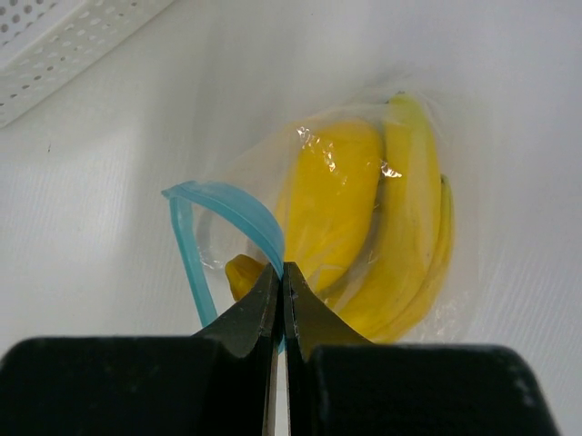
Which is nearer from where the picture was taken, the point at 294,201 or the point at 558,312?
the point at 294,201

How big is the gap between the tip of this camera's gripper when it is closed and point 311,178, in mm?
87

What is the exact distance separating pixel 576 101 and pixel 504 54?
0.194 feet

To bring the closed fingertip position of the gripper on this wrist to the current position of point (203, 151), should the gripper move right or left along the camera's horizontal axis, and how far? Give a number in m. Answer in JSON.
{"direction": "left", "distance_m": 0.062}

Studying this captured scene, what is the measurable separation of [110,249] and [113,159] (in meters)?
0.071

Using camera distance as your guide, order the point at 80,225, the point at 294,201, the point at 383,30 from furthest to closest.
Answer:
1. the point at 80,225
2. the point at 383,30
3. the point at 294,201

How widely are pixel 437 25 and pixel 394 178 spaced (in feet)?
0.388

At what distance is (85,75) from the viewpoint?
26.7 centimetres

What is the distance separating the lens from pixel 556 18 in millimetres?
237

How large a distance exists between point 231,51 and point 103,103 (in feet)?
0.347

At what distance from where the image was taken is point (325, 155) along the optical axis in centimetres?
21.9

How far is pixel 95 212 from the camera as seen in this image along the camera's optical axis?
28.0 cm

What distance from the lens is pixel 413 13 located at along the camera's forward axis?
24.4 centimetres

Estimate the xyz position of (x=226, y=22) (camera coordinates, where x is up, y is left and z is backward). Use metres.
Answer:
(0.143, 0.046, -0.254)

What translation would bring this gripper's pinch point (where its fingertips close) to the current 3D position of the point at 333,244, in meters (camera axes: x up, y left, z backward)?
(0.006, -0.030, -0.069)

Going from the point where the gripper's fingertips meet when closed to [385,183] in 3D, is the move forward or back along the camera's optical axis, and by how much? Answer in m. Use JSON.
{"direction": "forward", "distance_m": 0.071}

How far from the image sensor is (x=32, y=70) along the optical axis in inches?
8.45

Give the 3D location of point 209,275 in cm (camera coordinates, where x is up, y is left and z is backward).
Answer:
(-4.3, 6.4, -27.9)

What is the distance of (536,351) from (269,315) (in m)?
0.269

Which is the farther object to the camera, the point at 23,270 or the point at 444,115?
the point at 23,270

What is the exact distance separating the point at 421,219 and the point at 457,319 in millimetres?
103

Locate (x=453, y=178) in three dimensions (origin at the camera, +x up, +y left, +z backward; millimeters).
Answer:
(31, -117, -254)

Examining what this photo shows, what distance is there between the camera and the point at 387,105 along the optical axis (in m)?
0.241

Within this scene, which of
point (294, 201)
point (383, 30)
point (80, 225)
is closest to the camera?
point (294, 201)

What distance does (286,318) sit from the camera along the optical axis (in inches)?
3.60

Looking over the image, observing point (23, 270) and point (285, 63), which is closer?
point (285, 63)

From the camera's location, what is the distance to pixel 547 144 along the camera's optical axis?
24.6 cm
